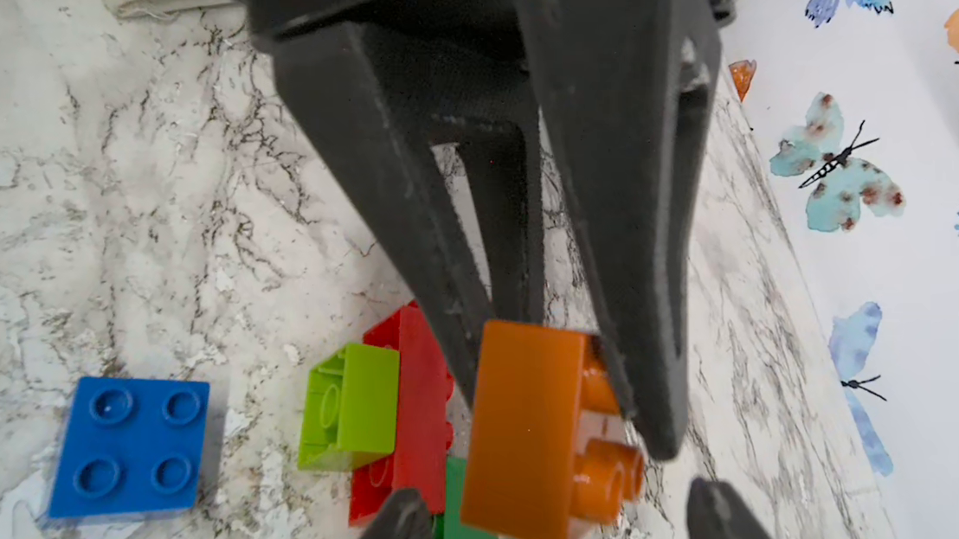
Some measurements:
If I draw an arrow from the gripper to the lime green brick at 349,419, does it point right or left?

Left

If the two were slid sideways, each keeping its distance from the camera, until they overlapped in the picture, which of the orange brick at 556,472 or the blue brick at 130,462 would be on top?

The orange brick

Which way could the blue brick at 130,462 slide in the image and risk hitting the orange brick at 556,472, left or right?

Right

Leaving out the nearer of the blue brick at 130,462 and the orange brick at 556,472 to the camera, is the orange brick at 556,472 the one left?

No

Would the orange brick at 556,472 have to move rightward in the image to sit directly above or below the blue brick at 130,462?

No

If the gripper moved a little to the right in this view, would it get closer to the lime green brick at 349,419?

No

